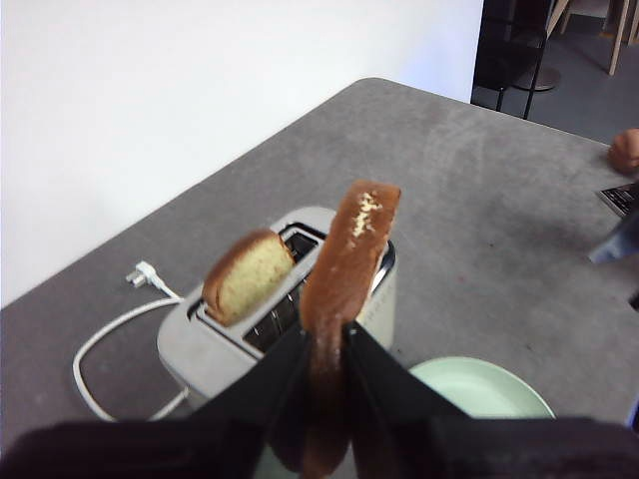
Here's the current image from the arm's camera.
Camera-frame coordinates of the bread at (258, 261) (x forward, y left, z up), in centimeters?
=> (45.4, 6.9, -2.2)
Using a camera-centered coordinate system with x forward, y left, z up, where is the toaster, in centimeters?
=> (41.3, 10.9, -10.4)
